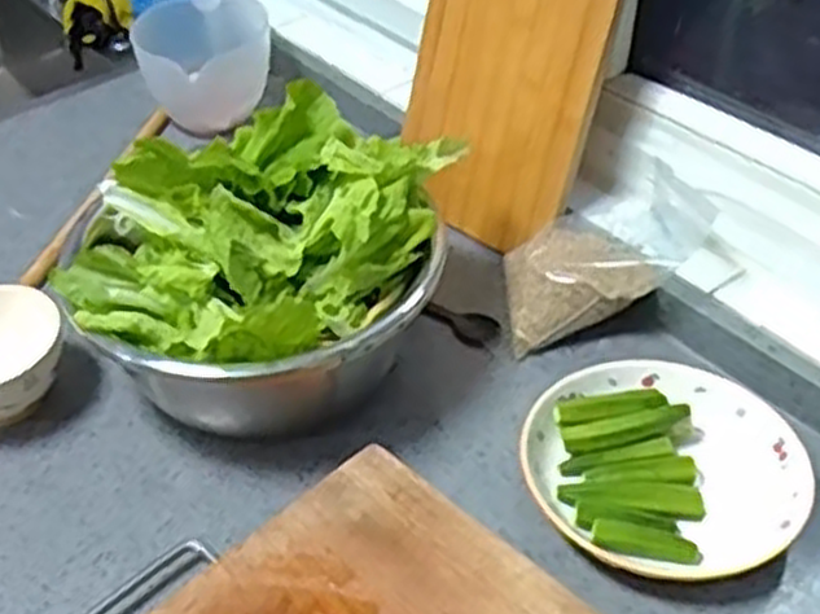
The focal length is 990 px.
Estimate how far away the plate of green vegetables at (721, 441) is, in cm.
64.7
